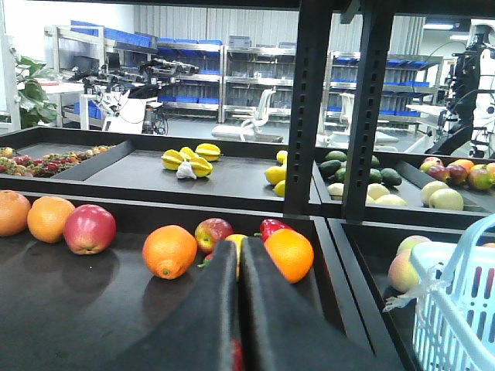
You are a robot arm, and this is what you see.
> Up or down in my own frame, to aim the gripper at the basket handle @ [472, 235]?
Down.
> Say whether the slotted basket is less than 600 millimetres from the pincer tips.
Yes.
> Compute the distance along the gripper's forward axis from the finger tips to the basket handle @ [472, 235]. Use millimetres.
Around 225 millimetres.
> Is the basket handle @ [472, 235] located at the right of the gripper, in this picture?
Yes.
